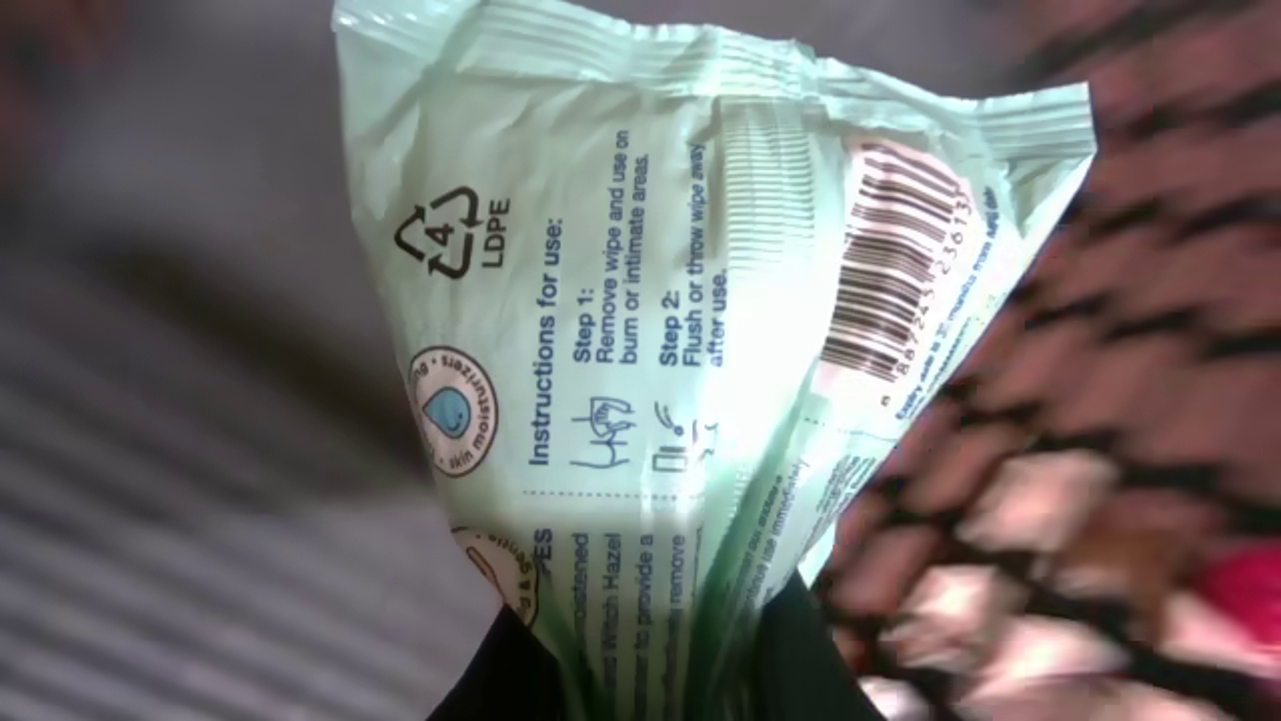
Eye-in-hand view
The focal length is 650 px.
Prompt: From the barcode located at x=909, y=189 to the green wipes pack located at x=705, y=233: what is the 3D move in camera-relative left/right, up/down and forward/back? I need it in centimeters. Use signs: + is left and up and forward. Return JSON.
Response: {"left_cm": 2.8, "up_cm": -0.7, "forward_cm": -0.8}

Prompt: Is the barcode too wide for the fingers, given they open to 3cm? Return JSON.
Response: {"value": false}

